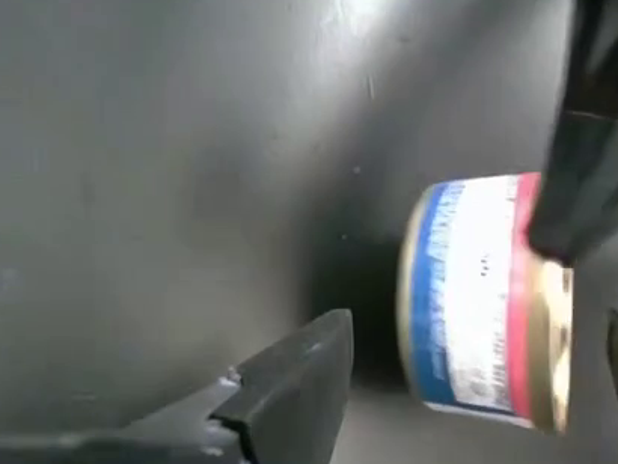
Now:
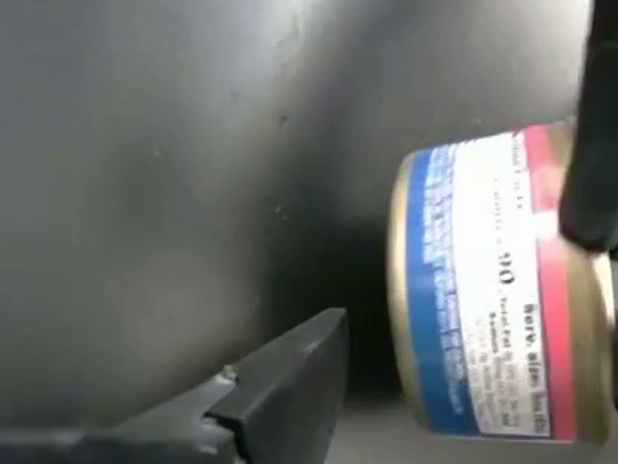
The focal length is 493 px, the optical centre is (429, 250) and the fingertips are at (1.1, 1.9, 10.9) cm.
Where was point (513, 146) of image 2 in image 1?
[508, 187]
